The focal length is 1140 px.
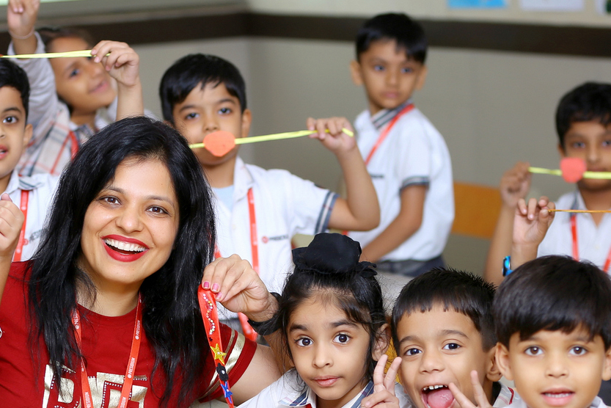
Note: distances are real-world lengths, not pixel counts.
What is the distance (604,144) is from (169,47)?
183 inches

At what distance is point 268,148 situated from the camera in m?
8.27

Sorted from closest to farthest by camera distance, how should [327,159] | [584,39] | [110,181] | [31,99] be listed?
[110,181], [31,99], [584,39], [327,159]

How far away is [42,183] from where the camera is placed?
3.40 metres

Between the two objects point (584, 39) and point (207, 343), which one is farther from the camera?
point (584, 39)

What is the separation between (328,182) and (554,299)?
579 centimetres

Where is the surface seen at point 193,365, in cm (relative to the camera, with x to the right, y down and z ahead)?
(-24, 35, 245)

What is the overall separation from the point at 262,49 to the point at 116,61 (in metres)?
5.35

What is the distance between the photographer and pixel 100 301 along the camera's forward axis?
2.41 m

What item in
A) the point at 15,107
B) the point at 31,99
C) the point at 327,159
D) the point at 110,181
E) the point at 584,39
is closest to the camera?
the point at 110,181

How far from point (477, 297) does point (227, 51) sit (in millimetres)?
6310

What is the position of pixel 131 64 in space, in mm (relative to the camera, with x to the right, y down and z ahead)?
(-485, -390, 3183)

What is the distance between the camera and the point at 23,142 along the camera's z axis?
3507 millimetres

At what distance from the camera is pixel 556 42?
6065mm

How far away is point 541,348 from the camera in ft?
6.29

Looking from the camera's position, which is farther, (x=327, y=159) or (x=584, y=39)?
(x=327, y=159)

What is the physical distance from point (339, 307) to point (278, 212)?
4.19 feet

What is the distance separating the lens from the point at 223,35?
27.6ft

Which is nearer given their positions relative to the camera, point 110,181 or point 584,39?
point 110,181

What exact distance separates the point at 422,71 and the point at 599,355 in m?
2.83

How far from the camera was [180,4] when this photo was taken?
8.26 meters

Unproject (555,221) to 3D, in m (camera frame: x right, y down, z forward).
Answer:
(0.86, 0.06, 3.90)

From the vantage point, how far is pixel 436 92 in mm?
6873
